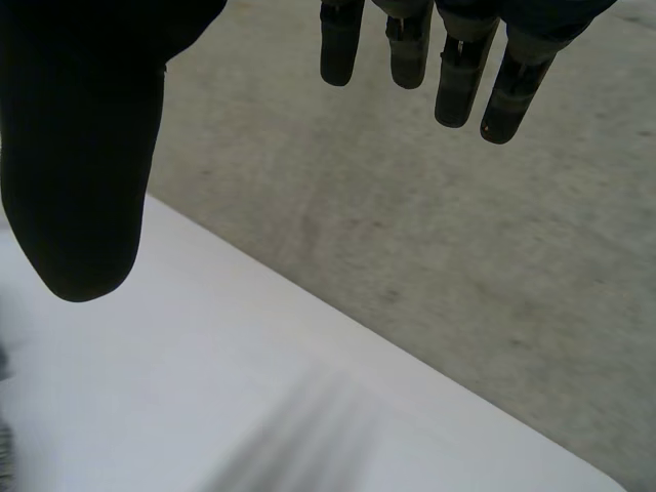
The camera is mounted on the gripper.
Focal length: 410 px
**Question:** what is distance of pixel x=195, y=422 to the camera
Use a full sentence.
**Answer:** The distance between the lens and pixel x=195, y=422 is 0.373 m.

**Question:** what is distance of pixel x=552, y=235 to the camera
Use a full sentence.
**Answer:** The distance between the lens and pixel x=552, y=235 is 0.586 m.

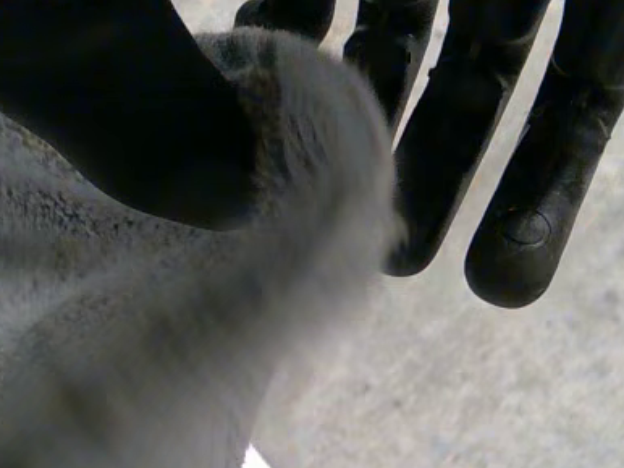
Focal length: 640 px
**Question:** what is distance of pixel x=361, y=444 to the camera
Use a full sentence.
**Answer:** The distance between the lens and pixel x=361, y=444 is 0.697 m.

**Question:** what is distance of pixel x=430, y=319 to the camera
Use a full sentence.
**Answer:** The distance between the lens and pixel x=430, y=319 is 0.691 m.

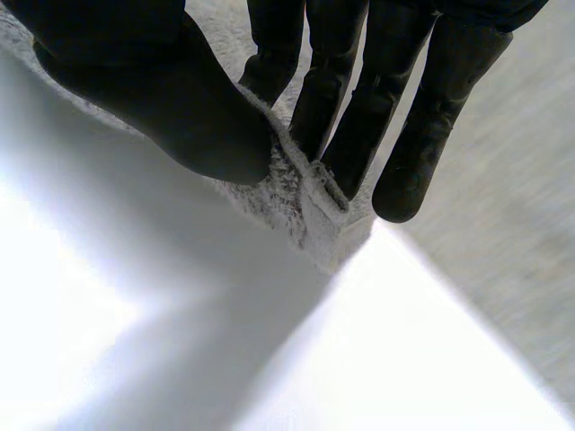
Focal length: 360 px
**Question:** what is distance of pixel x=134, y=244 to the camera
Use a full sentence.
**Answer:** The distance between the lens and pixel x=134, y=244 is 0.369 m.

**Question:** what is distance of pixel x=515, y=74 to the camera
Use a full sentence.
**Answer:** The distance between the lens and pixel x=515, y=74 is 0.489 m.

